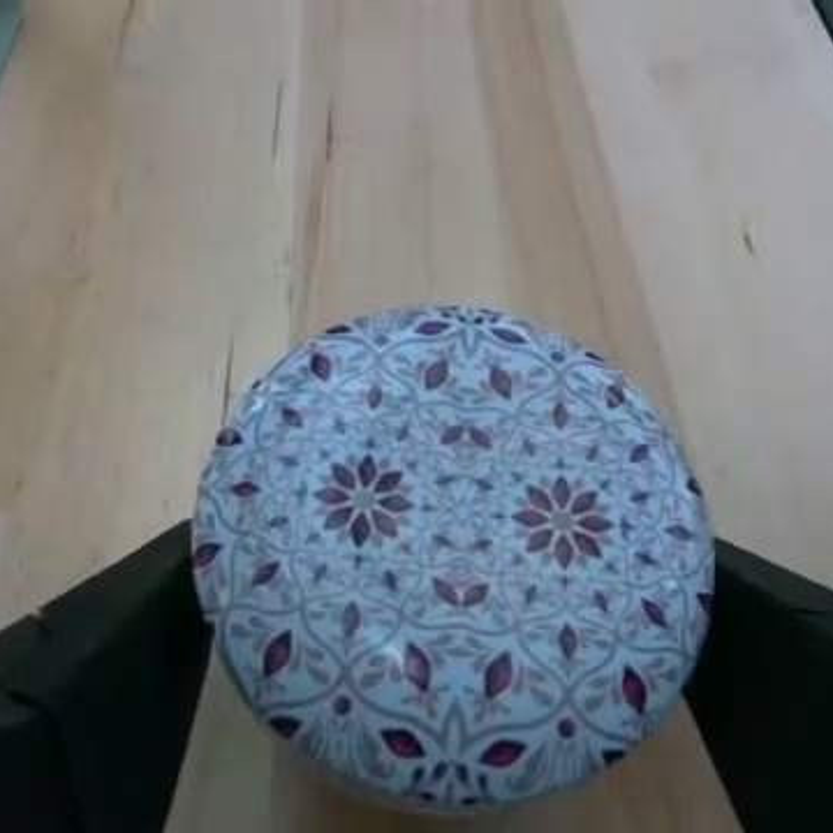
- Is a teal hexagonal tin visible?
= No.
